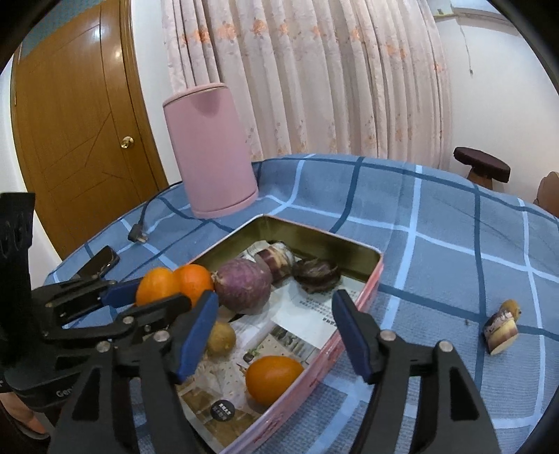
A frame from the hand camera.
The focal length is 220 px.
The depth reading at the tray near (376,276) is 15 cm.
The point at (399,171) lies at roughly 28 cm from the camera.
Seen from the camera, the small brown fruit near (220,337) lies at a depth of 15 cm.
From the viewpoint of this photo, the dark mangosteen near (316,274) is 18 cm away.
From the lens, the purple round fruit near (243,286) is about 17 cm away.
